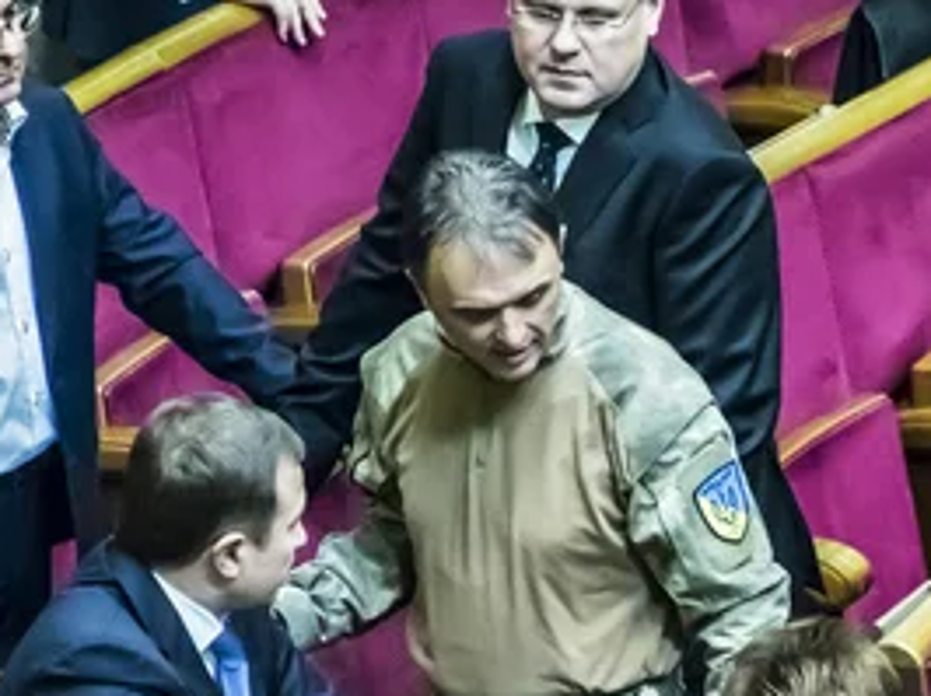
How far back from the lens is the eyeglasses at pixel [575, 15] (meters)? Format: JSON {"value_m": 4.880}
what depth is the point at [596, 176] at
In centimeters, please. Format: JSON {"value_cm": 491.2}
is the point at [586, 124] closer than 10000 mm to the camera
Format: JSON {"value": true}
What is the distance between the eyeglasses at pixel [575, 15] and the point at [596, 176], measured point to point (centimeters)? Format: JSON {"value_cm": 15.8}
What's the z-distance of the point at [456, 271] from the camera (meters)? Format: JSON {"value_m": 4.556}
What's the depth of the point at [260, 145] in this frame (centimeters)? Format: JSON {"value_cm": 604.5}
